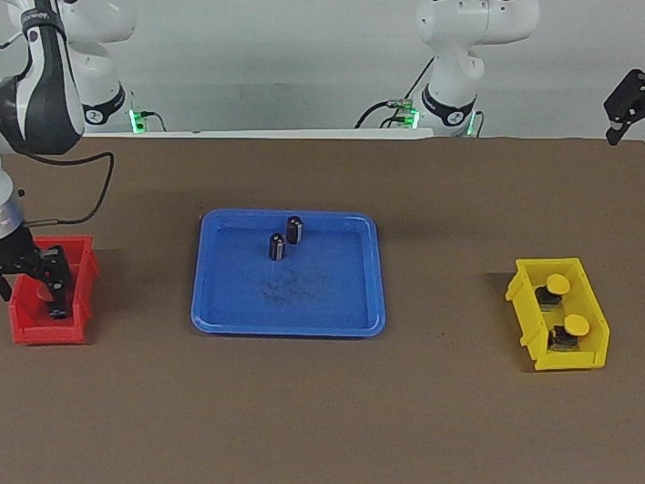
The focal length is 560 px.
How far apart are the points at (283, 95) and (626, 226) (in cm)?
116.9
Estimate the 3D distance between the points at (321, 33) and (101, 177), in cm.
93.6
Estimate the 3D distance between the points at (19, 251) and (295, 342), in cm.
46.1
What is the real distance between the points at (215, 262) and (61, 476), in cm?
42.7
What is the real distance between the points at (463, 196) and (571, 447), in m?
0.51
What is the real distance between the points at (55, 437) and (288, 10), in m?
1.35
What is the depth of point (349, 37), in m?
1.77
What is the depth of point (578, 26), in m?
1.77
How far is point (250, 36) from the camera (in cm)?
174.9
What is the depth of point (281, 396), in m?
0.90
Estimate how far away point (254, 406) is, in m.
0.89
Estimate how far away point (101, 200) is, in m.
1.13
